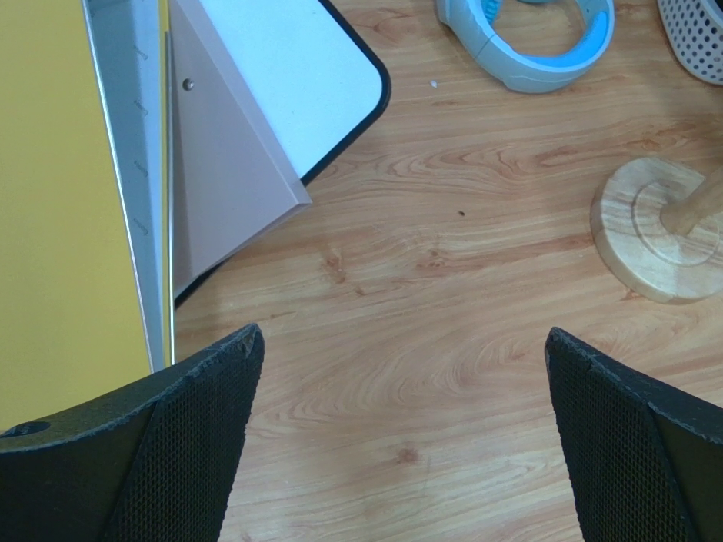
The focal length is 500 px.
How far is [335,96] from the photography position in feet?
1.115

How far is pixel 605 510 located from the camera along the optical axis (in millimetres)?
100

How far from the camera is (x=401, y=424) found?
0.406 metres

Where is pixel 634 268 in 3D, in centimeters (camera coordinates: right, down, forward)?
(25.7, -0.2, 44.6)

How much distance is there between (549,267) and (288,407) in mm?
270

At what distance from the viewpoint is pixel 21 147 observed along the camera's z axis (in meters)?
0.307

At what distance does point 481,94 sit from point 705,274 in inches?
11.41

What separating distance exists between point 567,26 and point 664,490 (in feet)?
2.058

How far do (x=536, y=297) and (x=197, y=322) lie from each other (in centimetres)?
29.9

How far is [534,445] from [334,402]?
17.1 cm

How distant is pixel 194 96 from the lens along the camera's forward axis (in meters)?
0.345

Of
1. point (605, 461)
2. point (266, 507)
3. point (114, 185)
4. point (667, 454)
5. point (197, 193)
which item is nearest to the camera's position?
point (667, 454)

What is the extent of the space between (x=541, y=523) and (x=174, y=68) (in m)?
0.435

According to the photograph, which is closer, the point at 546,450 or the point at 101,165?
the point at 101,165

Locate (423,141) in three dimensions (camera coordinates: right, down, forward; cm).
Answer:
(6.3, -13.1, 50.2)

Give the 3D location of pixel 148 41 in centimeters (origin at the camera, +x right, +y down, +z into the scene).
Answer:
(-14.0, -15.2, 34.2)

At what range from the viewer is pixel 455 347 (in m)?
0.430

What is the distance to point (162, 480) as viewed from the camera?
0.092 metres

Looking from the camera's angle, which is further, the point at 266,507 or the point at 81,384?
the point at 266,507

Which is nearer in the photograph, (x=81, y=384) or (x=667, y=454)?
(x=667, y=454)

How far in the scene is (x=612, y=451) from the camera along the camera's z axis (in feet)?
0.317

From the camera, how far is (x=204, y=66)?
0.341 meters

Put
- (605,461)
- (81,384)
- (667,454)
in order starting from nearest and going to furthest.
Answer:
(667,454) < (605,461) < (81,384)
